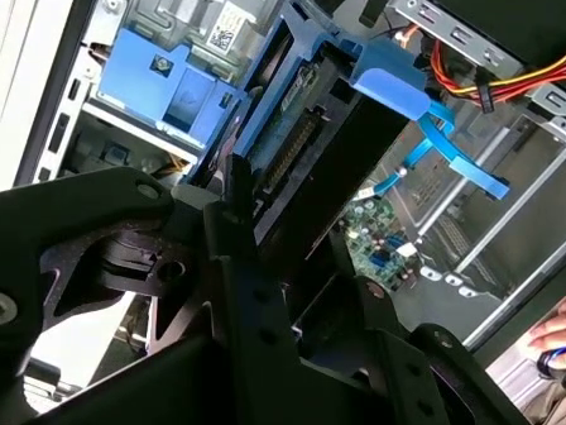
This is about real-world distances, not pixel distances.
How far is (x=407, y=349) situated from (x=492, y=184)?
0.22 meters

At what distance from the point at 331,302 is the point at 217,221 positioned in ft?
0.13

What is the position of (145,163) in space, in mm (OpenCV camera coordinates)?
(-130, -46, 466)

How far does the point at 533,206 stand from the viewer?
416 millimetres

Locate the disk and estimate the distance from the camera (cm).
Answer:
[326, 156], 12.4 cm

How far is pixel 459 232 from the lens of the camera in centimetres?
47.2

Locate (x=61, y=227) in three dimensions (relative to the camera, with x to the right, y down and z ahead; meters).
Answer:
(-0.039, 0.002, 0.084)

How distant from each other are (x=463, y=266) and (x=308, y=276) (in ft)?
0.84

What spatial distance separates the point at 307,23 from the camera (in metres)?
0.16

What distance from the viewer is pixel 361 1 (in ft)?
0.98

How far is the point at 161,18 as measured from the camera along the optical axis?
267mm

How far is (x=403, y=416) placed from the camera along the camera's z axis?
0.267ft

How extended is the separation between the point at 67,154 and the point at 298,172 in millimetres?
227

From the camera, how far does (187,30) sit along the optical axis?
0.891 ft

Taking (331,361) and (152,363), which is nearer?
(152,363)

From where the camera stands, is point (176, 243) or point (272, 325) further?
point (176, 243)

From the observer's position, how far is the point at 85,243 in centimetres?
9.1

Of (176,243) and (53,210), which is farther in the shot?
(176,243)
